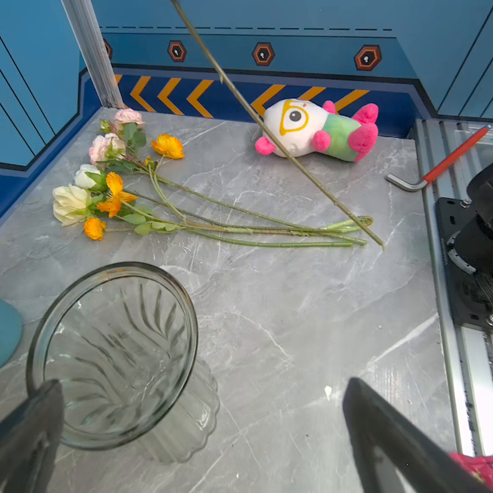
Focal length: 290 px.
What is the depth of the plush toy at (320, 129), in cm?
46.4
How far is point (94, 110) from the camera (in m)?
0.77
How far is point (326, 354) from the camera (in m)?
0.35
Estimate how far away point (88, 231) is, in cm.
46.9
